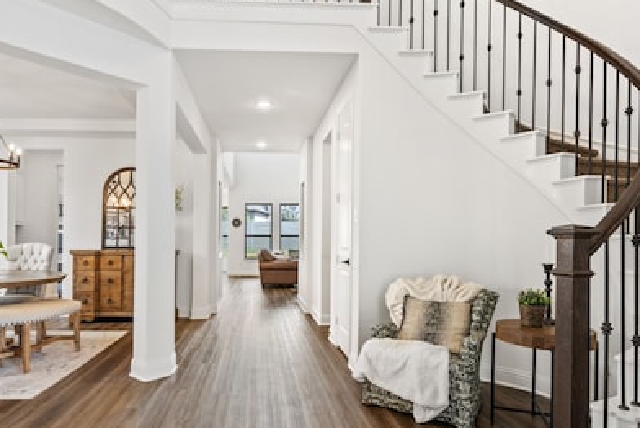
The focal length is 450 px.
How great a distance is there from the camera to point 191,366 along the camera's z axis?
3.72 m

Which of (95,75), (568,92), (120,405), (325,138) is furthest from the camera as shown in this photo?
(325,138)

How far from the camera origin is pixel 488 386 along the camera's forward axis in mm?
3468

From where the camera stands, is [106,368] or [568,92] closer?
[106,368]

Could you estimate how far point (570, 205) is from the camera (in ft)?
10.7

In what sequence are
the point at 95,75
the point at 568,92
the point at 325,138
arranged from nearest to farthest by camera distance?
the point at 95,75 → the point at 568,92 → the point at 325,138

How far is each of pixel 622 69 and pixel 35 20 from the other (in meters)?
3.52

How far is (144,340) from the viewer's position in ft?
11.0

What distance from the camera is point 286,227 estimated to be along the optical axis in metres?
14.4

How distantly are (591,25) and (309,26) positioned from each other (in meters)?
2.47

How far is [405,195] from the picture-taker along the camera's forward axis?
3748mm

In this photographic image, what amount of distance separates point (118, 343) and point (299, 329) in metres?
2.12

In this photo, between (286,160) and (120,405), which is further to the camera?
(286,160)

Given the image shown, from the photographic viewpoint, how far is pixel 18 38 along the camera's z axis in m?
2.75

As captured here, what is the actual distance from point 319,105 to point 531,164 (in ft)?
8.39

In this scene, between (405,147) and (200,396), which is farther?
(405,147)

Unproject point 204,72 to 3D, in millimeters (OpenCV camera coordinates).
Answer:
(-1089, -1306, 4215)

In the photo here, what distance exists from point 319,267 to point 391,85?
2961 mm

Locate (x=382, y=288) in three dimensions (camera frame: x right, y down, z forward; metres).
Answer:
(0.48, 0.60, 3.68)

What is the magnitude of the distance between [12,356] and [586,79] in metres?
5.47

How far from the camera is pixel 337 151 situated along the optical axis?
16.2ft

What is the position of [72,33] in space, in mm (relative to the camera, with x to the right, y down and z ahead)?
(-1727, -1251, 3055)

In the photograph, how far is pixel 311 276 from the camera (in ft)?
22.2
